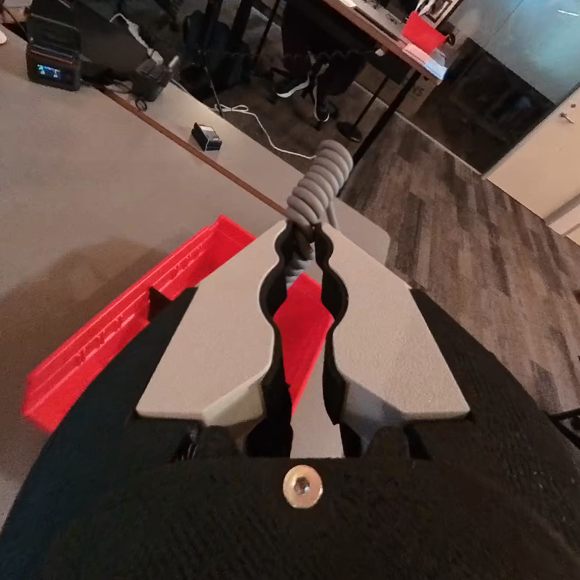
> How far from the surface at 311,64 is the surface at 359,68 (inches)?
I'd say 15.4 in.
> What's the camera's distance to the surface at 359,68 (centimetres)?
Looks like 194.6 cm.
